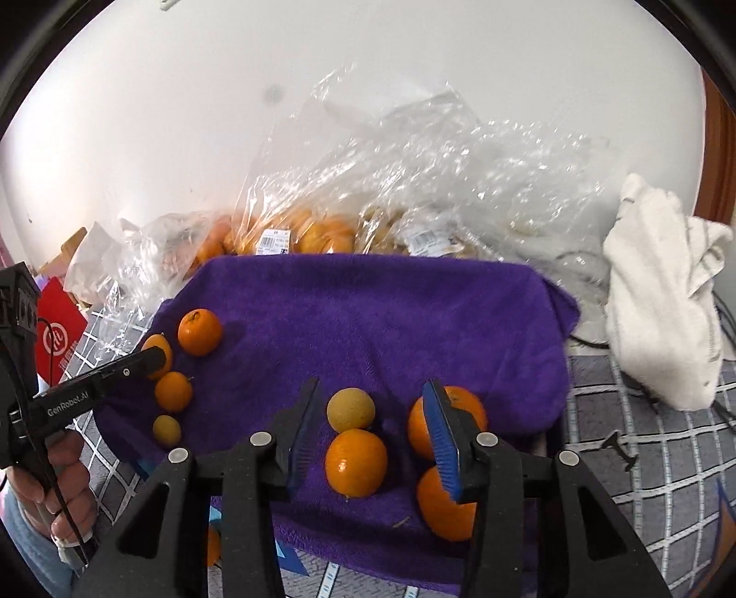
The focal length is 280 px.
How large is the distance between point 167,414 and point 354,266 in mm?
203

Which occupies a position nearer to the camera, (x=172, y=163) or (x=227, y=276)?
(x=227, y=276)

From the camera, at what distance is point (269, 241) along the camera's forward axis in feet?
1.015

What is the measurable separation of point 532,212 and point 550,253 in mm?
47

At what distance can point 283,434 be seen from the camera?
0.260ft

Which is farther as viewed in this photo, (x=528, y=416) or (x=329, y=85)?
(x=329, y=85)

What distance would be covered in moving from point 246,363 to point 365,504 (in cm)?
14.3

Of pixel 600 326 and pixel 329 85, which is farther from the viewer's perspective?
pixel 329 85

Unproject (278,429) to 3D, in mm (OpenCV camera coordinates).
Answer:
(-30, 37, 82)

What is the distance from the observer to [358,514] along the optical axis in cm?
12.1

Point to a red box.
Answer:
(58,336)

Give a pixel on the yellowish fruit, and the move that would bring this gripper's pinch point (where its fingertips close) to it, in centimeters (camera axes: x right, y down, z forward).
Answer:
(351,408), offset (-1.3, 1.5, 1.8)

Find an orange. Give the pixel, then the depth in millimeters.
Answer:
[355, 461], 121 millimeters

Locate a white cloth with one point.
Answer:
[663, 285]

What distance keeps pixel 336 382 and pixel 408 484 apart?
0.276 feet

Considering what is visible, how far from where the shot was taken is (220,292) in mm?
269

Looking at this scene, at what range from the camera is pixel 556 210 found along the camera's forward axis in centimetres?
23.6

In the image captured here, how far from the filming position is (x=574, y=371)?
0.159 metres

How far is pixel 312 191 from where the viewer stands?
0.315 meters

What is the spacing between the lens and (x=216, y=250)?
34.3cm

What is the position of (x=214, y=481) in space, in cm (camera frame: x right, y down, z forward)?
(-4.5, 4.7, 6.0)

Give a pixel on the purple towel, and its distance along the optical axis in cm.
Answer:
(368, 313), 22.9 cm
